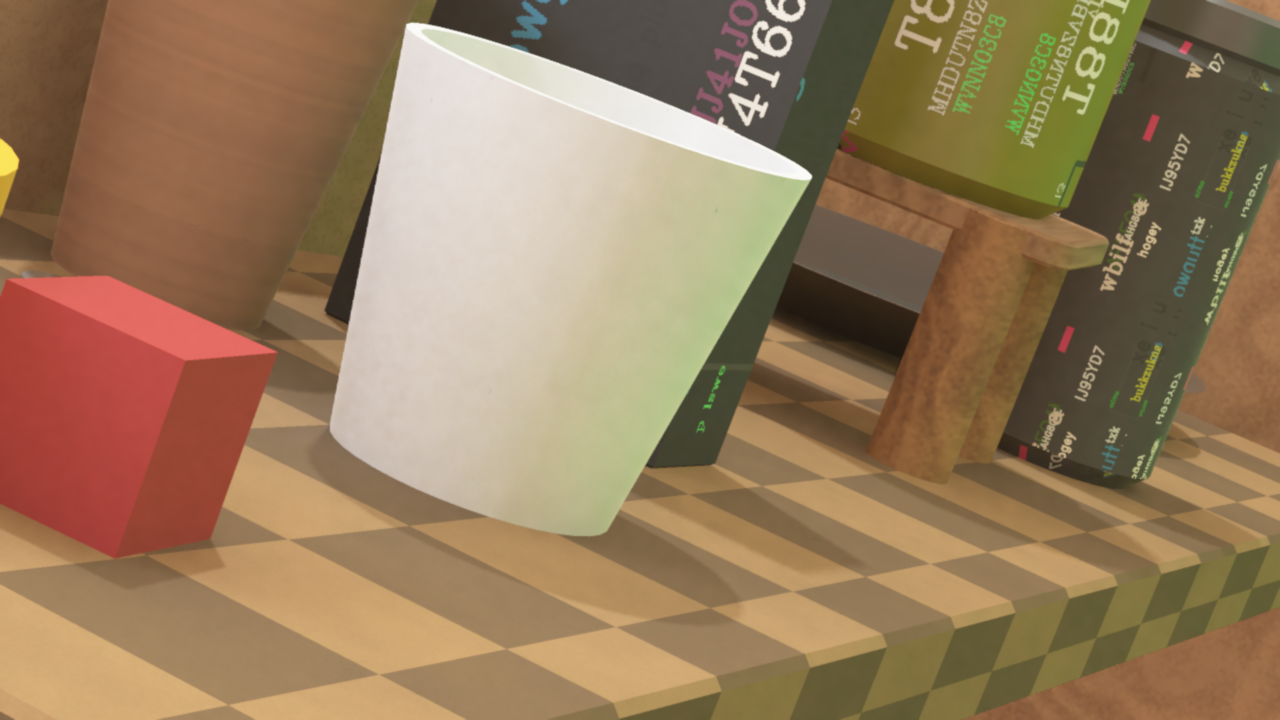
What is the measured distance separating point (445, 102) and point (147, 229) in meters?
0.109

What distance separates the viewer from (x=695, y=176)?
1.989ft

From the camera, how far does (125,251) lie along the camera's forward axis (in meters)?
0.696

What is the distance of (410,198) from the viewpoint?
0.621m

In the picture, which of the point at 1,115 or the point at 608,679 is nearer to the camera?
the point at 608,679

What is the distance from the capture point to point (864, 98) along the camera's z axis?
33.56 inches

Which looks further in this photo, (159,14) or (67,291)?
(159,14)

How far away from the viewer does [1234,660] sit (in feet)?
4.076

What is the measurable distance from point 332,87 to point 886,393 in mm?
329

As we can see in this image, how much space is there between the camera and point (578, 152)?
0.602m

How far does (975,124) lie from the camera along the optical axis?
2.779 ft

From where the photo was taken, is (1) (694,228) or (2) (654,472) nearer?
(1) (694,228)

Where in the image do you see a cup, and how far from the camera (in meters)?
[542,279], 0.609 meters

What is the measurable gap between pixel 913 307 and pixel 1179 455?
0.452 feet

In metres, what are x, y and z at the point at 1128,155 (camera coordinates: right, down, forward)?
(0.143, -0.060, 0.935)

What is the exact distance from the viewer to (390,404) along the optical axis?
0.626 m

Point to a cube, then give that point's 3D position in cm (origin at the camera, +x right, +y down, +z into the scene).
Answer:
(120, 412), at (-8.1, 0.8, 50.1)

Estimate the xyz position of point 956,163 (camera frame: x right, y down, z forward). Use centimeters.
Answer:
(8.4, -5.2, 84.9)

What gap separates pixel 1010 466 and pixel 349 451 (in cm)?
34.0
